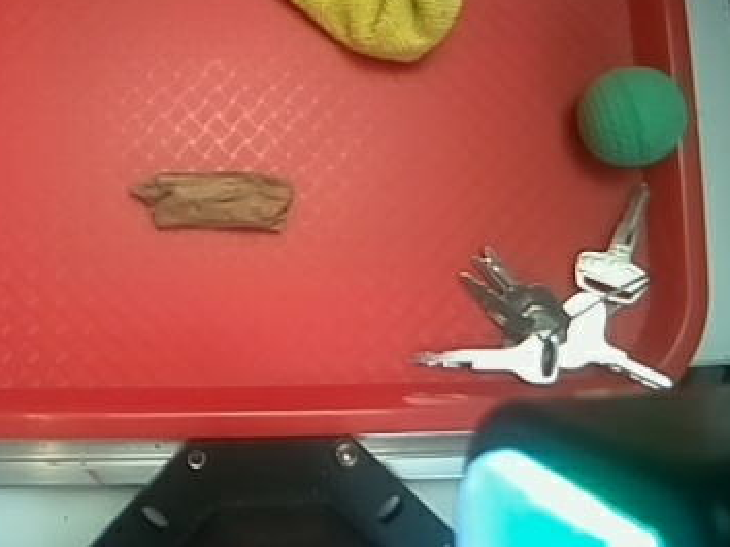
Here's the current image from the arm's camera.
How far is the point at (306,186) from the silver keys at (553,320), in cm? 11.9 cm
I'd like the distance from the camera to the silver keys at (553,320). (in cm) 30.7 cm
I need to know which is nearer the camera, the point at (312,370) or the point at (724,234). The point at (312,370)
